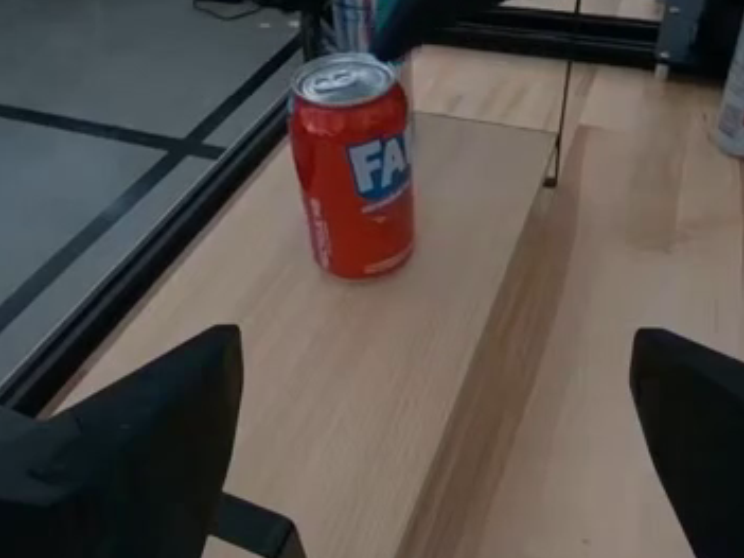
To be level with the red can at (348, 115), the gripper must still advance 26.1 centimetres.
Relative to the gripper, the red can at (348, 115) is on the left.
